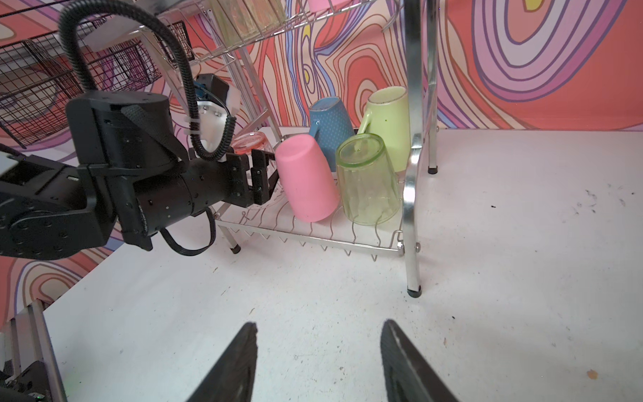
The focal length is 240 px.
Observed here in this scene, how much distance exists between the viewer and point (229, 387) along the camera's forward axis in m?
0.066

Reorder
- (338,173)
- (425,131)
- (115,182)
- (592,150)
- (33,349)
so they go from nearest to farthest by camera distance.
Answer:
1. (115,182)
2. (425,131)
3. (338,173)
4. (592,150)
5. (33,349)

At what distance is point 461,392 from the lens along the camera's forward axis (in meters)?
0.224

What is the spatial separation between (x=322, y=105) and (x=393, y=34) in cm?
26.4

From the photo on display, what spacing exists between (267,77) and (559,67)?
692mm

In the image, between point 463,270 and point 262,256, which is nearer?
point 463,270

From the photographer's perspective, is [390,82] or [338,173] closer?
[338,173]

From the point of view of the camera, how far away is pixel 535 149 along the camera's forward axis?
0.409 metres

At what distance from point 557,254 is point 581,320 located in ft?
0.234

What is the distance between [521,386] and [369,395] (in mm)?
134

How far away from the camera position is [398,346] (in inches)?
3.02

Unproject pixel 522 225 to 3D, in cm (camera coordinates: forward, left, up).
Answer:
(32.1, -26.4, -3.0)

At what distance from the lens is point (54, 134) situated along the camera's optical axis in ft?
1.585

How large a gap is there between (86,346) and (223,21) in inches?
19.99

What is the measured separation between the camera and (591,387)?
8.11 inches

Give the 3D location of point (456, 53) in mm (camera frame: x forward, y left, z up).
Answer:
(467, -263, 270)

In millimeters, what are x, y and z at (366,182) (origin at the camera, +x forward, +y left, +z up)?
(285, -52, 21)

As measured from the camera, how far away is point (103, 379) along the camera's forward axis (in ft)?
1.090

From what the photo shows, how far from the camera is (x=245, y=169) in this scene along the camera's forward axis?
0.941 feet

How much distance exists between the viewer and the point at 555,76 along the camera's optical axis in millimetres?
416

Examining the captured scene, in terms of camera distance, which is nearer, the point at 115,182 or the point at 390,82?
the point at 115,182

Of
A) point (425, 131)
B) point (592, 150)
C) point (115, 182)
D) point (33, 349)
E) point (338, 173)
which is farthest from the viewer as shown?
point (33, 349)

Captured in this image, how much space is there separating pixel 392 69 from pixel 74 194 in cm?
58.3
